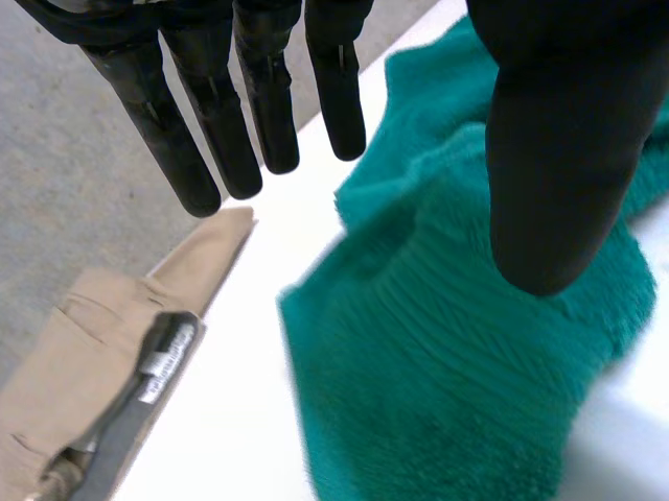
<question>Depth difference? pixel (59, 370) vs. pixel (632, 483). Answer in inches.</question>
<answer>8.2</answer>
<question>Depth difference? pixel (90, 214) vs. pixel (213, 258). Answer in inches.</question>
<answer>6.9</answer>
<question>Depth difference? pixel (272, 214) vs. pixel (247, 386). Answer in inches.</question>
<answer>7.8</answer>
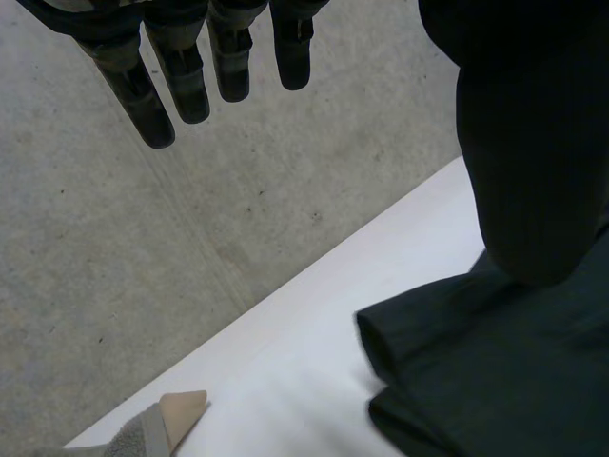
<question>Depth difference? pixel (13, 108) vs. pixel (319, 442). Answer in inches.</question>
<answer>9.3</answer>
